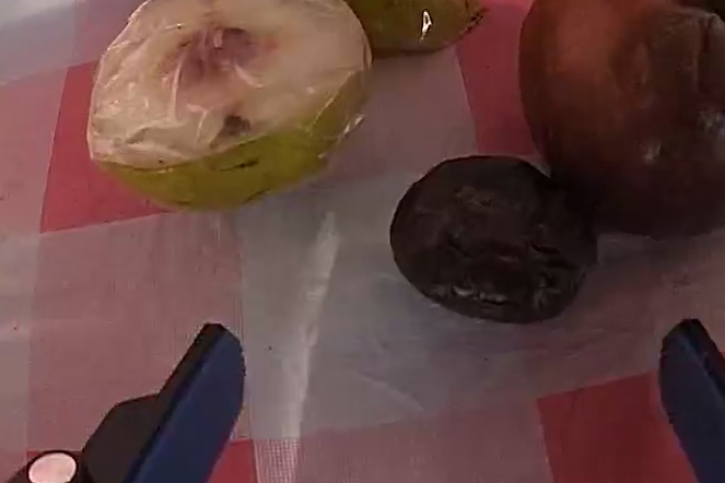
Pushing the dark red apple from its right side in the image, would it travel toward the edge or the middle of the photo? the middle
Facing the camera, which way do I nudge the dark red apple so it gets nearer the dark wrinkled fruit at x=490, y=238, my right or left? right
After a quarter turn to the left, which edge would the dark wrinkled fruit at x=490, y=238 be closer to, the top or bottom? top
